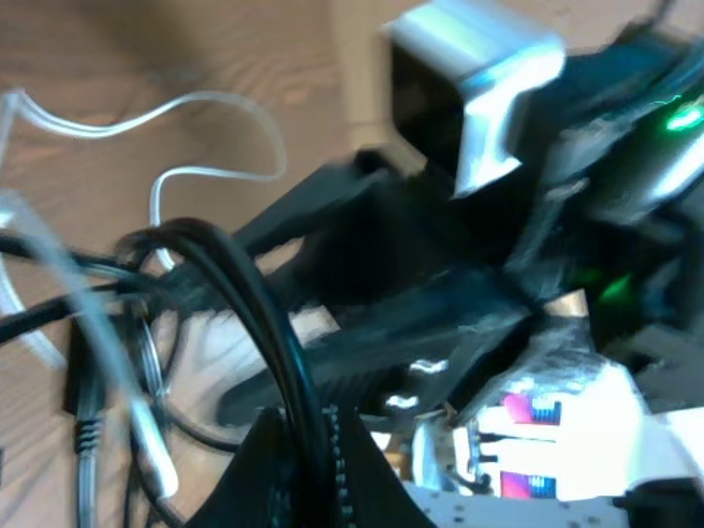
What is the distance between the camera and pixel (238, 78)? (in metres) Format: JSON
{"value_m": 0.524}
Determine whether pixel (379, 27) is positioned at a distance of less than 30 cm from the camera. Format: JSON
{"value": false}
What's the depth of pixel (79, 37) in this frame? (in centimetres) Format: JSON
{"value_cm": 31.8}
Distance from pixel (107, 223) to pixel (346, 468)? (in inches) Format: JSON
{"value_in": 13.0}
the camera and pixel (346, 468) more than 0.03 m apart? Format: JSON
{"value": true}
